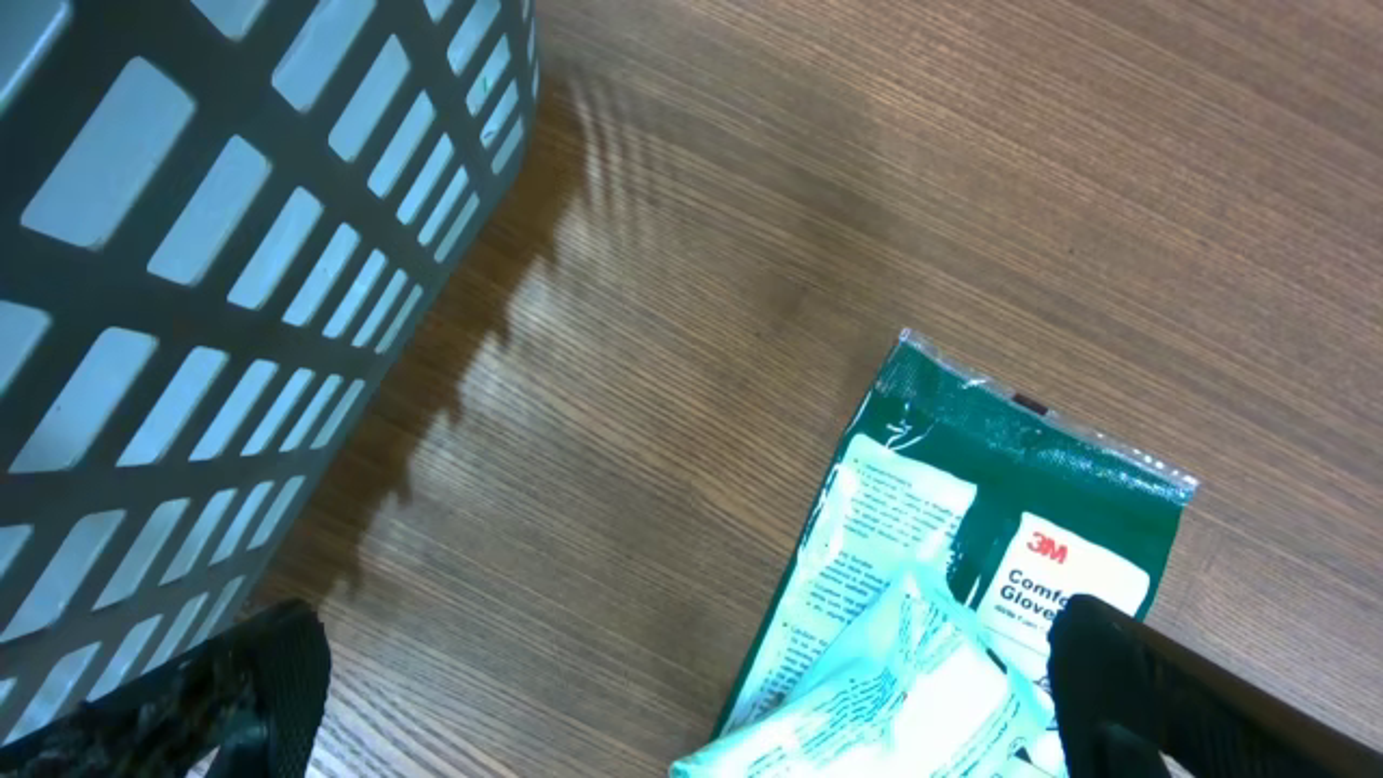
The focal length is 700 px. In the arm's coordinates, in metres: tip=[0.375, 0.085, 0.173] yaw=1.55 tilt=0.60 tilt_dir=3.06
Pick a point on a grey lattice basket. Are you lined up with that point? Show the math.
Grey lattice basket: pixel (262, 148)
Spot straight below the gripper: (674, 540)
Error right in the image: about -0.074 m
Error up in the image: about 0.077 m
Image right, in the arm's axes = (cos(yaw), sin(yaw)) = (cos(1.55), sin(1.55)) = (0.021, 1.000)
Image up, in the arm's axes = (-sin(yaw), cos(yaw)) = (-1.000, 0.021)
Move = error right * image right + error up * image up = -0.074 * (0.021, 1.000) + 0.077 * (-1.000, 0.021) = (-0.079, -0.072) m
Goal = tip + move = (0.375, 0.085) + (-0.079, -0.072) = (0.296, 0.013) m
Length of the move = sqrt((-0.079)^2 + (-0.072)^2) = 0.107 m
Lined up (within 0.02 m)? 0.107 >= 0.02, so no
